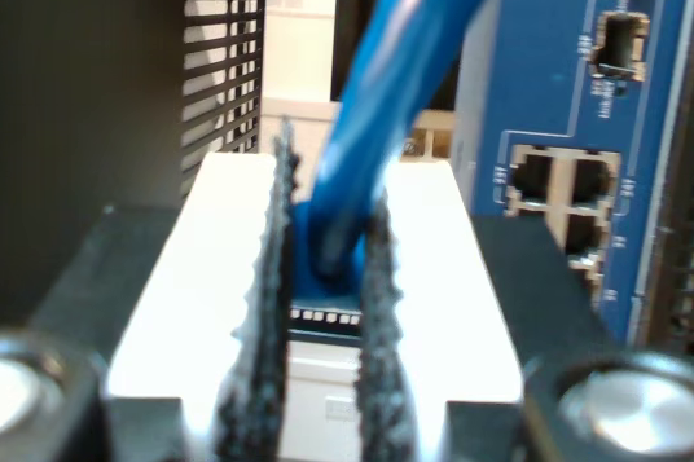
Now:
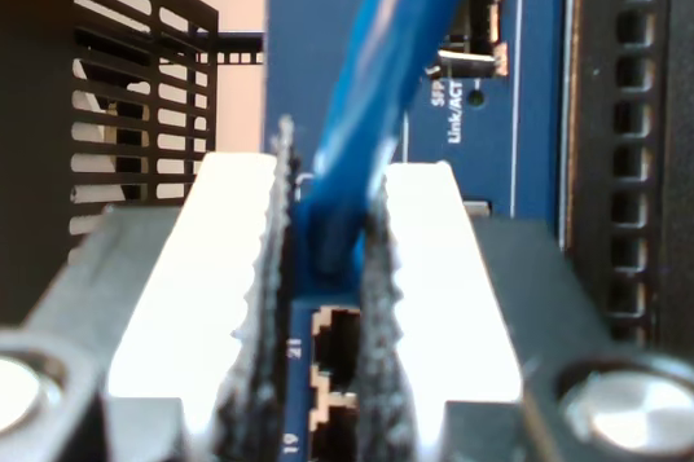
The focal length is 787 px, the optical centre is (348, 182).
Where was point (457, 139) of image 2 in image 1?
[606, 115]
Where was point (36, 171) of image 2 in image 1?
[165, 44]
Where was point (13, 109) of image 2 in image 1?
out of view
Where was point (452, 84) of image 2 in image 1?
[607, 83]
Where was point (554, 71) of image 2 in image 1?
[670, 80]
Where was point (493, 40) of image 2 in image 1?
[637, 59]
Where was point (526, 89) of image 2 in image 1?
[651, 90]
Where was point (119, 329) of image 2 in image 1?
moved
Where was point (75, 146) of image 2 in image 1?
[186, 20]
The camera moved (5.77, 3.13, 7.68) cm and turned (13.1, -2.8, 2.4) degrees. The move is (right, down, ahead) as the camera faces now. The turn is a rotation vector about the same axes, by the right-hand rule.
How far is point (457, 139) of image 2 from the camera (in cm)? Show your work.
Same point in image 1: (606, 115)
Lens distortion: small
With the camera's turn undone = (606, 115) rotated by (-13.1, 2.8, -2.4) degrees = (652, 284)
Disparity in x = 652 - 457 = 195 px
Pixels from centre = 652 - 348 = 304 px
Depth = (focal length × move right - pixels from centre × move ahead) / disparity = (787 × 5.77 - 304 × 7.68) / 195 = (4540.99 - 2334.72) / 195 = 2206.27 / 195 = 11.3 cm
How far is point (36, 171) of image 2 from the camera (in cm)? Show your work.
Same point in image 1: (165, 44)
Lens distortion: small
With the camera's turn undone = (165, 44) rotated by (-13.1, 2.8, -2.4) degrees = (206, 233)
Disparity in x = 206 - 36 = 170 px
Pixels from centre = 206 - 348 = -142 px
Depth = (focal length × move right - pixels from centre × move ahead) / disparity = (787 × 5.77 - (-142) × 7.68) / 170 = (4540.99 - (-1090.56)) / 170 = 5631.55 / 170 = 33.1 cm
